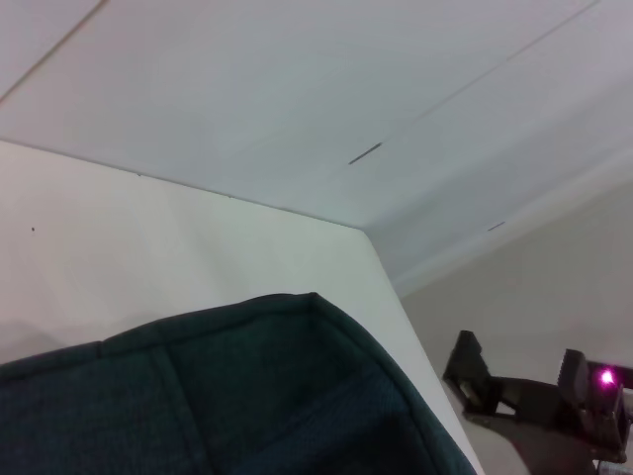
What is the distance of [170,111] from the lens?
17.36 inches

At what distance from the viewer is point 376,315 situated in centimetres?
80.2

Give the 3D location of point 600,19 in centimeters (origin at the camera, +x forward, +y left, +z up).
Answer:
(58.4, -27.9, 21.3)

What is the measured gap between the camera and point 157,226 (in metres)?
0.49

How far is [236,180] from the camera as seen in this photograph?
0.59 metres

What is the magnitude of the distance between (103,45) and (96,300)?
0.16 meters

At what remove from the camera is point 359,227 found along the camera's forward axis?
898 mm

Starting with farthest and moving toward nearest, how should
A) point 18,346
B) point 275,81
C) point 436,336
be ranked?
1. point 436,336
2. point 275,81
3. point 18,346

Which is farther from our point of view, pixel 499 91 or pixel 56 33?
pixel 499 91

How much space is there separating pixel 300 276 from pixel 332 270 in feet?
0.31

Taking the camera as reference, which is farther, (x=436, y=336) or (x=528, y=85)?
(x=436, y=336)

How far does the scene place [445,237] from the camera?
117.5 centimetres

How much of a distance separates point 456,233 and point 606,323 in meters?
0.54

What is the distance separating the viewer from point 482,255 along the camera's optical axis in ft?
4.93

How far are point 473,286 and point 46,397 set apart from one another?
1351 mm

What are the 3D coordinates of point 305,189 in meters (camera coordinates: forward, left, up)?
(0.678, 0.006, 0.057)

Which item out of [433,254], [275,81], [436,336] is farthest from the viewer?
[436,336]

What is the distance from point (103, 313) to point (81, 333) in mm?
25

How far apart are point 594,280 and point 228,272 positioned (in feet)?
3.86

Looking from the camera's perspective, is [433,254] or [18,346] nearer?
[18,346]

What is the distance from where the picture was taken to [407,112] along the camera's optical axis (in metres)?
0.60

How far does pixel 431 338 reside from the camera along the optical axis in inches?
62.00

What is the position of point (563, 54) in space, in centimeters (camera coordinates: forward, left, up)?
(62.4, -25.9, 19.0)
